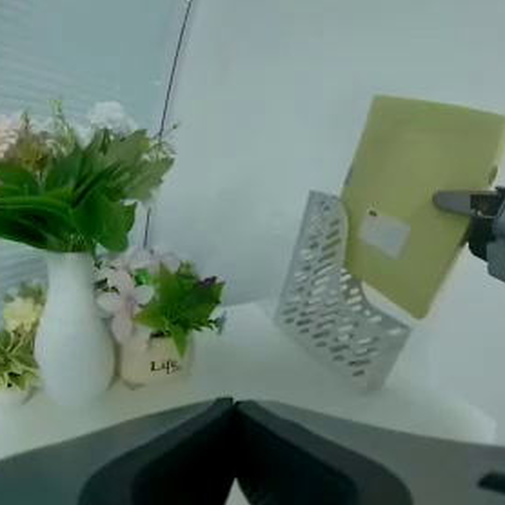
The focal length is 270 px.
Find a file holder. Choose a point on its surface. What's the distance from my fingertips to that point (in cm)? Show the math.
Where the fingertips would meet: pixel (255, 396), depth ≈ 11.0 cm
File holder: pixel (342, 298), depth ≈ 48.8 cm
Ahead = object depth − fingertip depth = 48.8 − 11.0 = 37.8 cm
Right of the fingertips ≈ 18.8 cm
Down from the fingertips ≈ -0.1 cm
Total distance = √(ahead² + right² + down²) = √(37.8² + 18.8² + (-0.1)²) = 42.2 cm
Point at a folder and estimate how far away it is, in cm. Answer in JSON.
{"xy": [416, 220], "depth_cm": 37.8}
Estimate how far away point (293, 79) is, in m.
0.814
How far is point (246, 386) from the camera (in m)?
0.411
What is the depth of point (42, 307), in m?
0.351
